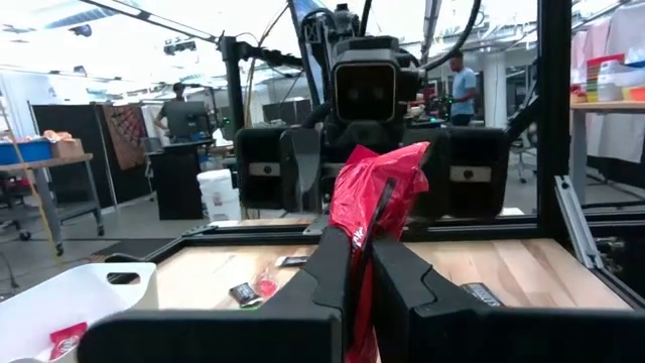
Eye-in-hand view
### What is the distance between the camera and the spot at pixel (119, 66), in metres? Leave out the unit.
4.641

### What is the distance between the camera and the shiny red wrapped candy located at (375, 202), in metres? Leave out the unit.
0.103

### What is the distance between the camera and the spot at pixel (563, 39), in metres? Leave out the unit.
0.482

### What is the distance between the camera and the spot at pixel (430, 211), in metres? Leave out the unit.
0.210

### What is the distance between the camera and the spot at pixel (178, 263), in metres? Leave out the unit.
0.639

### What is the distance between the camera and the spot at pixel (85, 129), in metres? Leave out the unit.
4.320

